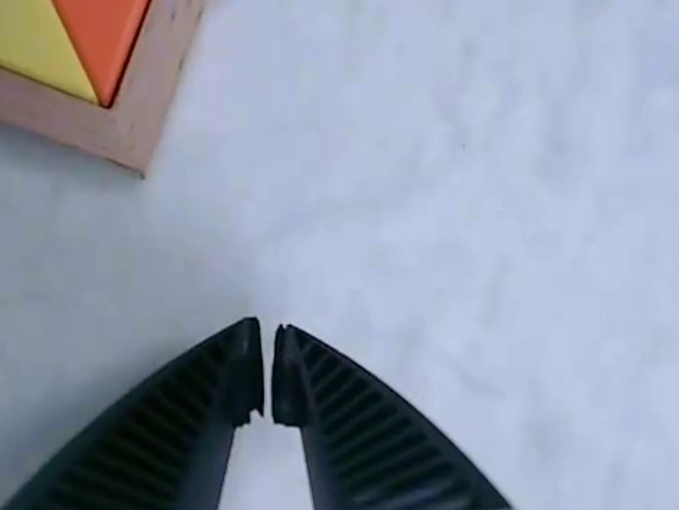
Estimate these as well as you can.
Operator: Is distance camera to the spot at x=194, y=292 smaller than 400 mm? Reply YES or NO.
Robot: YES
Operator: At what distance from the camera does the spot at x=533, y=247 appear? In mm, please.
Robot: 168 mm
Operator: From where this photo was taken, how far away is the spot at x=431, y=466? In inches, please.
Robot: 3.8 in
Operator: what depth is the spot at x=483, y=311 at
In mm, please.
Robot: 164 mm
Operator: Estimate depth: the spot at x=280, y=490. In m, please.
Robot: 0.158 m
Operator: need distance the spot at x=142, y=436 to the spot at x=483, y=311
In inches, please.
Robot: 3.7 in
